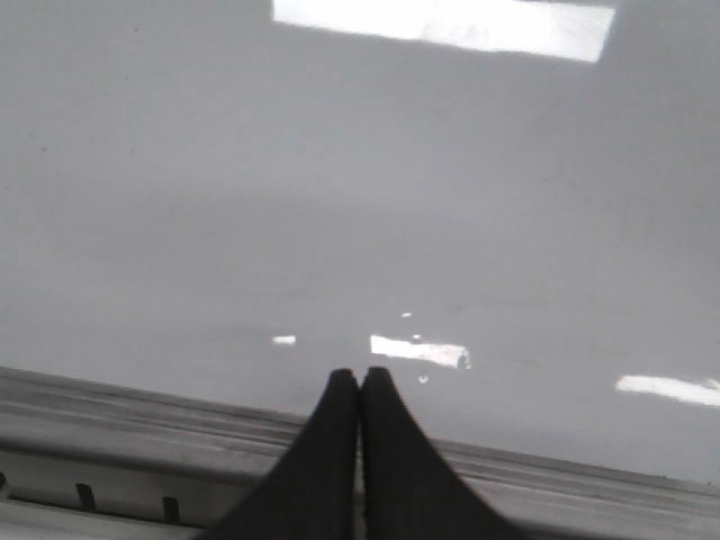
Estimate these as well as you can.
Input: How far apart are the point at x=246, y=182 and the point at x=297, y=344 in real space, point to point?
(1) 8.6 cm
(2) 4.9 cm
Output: 2
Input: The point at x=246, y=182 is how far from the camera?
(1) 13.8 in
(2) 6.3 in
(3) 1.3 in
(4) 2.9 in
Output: 2
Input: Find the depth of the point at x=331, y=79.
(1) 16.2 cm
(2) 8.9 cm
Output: 1
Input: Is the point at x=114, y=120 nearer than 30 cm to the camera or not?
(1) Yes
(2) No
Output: 1
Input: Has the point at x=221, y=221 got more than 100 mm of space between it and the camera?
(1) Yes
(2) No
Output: 1
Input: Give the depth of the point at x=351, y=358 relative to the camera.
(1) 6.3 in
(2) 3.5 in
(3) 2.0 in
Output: 1
